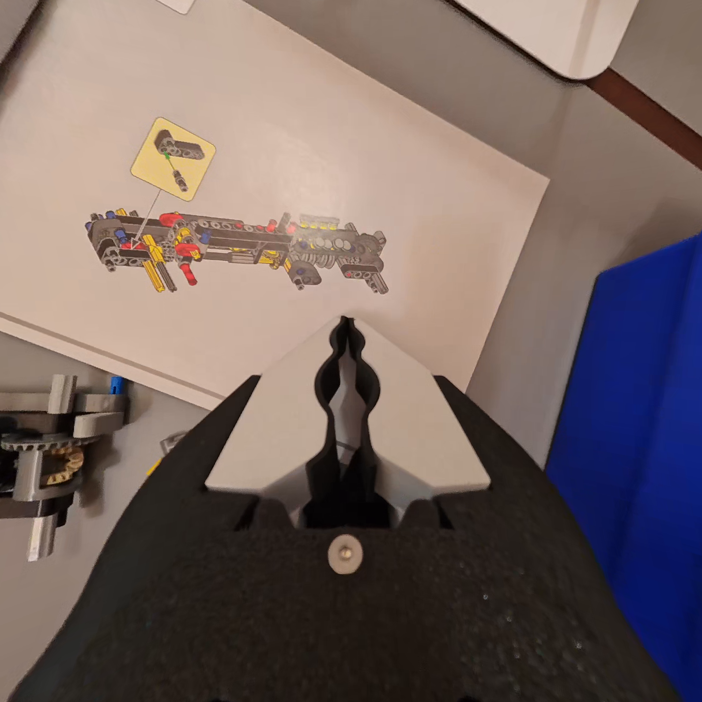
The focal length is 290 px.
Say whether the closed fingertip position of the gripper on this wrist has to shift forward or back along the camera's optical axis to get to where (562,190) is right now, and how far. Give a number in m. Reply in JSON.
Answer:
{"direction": "forward", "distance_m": 0.027}

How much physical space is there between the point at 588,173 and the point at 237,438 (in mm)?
244

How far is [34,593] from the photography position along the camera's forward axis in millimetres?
132

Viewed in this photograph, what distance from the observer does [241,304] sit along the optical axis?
14.6cm

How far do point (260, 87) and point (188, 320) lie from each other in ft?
0.404

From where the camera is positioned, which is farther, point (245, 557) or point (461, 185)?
point (461, 185)

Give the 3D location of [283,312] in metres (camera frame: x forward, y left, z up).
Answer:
(0.150, 0.034, 0.020)

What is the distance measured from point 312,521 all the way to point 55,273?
0.552ft

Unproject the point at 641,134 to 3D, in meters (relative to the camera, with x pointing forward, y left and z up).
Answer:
(0.188, -0.186, 0.138)

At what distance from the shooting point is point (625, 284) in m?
0.160

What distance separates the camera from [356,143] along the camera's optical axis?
0.157 metres

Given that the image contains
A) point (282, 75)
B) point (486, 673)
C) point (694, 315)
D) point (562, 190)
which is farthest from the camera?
point (562, 190)

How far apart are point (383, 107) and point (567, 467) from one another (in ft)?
0.715

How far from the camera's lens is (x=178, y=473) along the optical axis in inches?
2.63

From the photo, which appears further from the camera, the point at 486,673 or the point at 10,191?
the point at 10,191

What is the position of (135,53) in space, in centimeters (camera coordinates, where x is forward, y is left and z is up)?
(13.9, 10.2, 14.1)

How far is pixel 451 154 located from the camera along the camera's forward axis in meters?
0.165

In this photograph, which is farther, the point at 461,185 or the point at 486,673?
the point at 461,185

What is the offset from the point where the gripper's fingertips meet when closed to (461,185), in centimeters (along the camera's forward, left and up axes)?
(1.4, -6.3, 7.8)

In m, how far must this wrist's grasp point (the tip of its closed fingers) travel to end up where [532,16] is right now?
0.213

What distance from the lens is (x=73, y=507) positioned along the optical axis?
135mm

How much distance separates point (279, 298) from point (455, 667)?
0.457 feet

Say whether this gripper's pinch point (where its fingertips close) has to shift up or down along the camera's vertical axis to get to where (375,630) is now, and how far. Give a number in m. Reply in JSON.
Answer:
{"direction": "down", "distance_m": 0.055}

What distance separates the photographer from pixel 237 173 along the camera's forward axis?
147mm

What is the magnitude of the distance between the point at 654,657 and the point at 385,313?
16.2 centimetres

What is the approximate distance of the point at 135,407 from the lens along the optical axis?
140 mm

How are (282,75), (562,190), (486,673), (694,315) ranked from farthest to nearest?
(562,190)
(282,75)
(694,315)
(486,673)
